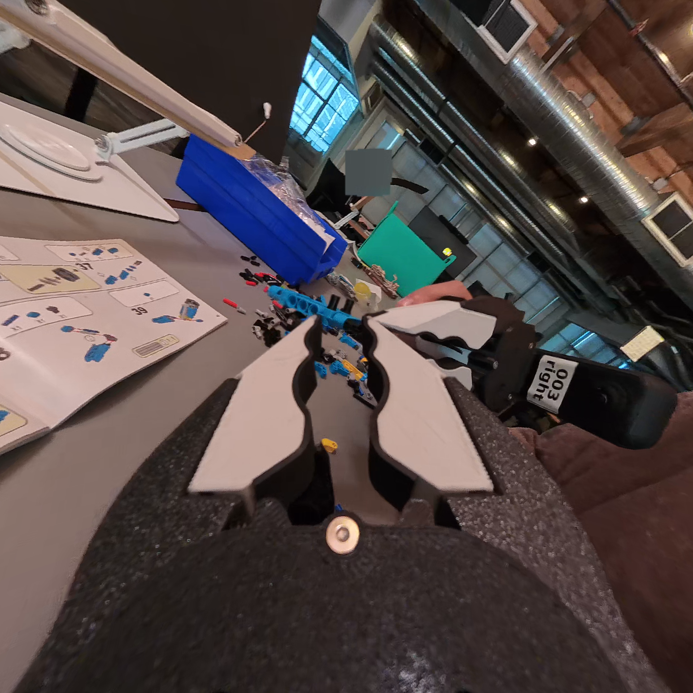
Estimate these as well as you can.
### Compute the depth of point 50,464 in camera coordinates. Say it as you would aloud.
one hundred thirty-seven millimetres

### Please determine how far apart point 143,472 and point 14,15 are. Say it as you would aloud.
two hundred ninety-seven millimetres

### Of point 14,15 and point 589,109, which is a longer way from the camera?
point 589,109

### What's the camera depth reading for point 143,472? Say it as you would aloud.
sixty-eight millimetres

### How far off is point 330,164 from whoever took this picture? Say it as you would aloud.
three thousand one hundred nineteen millimetres

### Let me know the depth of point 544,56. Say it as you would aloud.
two thousand eight hundred sixty millimetres

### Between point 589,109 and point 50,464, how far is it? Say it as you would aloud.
four thousand seven hundred one millimetres

